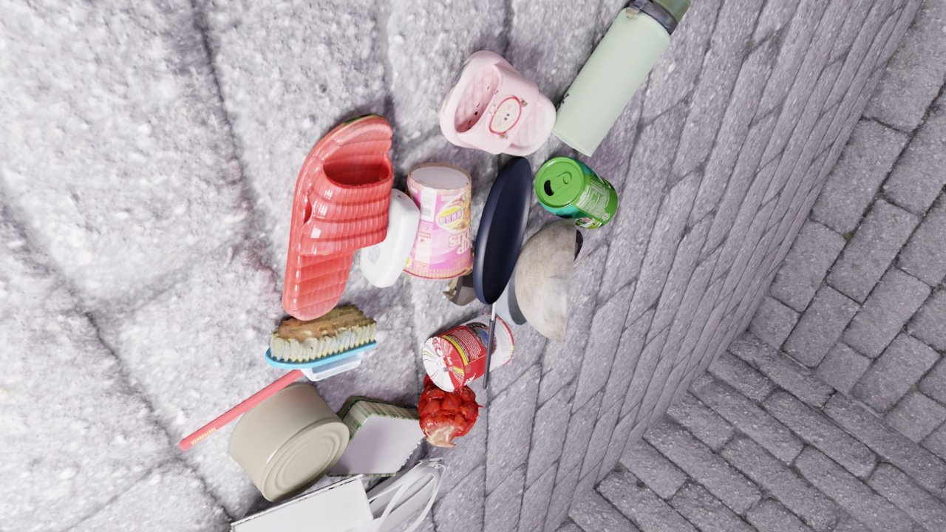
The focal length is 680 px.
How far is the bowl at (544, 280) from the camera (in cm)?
96.2
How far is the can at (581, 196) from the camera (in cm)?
99.8
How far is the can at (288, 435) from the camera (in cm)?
83.4
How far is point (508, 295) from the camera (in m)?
1.035
